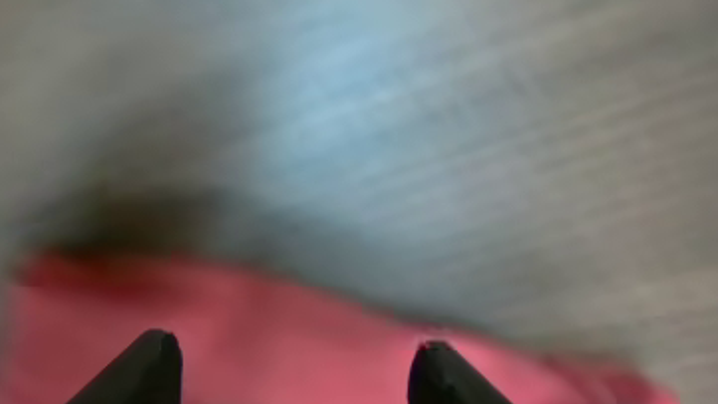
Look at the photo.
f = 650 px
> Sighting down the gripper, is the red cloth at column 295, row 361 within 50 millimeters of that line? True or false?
false
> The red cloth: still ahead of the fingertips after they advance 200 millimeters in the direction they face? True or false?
false
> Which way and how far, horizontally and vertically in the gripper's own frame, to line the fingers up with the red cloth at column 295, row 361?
left 1 millimeter, then down 104 millimeters
